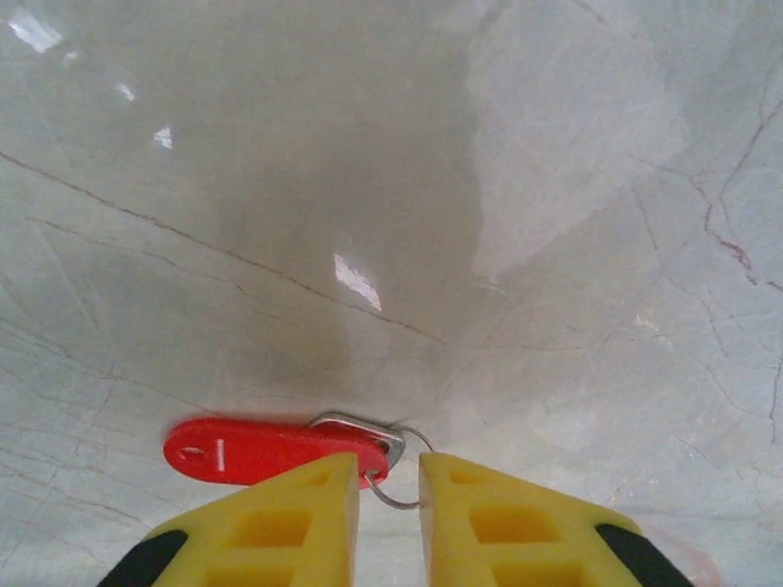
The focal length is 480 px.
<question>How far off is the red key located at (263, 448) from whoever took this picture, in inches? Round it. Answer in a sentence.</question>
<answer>It's about 4 inches away.</answer>
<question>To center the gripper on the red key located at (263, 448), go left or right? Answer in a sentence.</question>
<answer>I'm going with left.</answer>
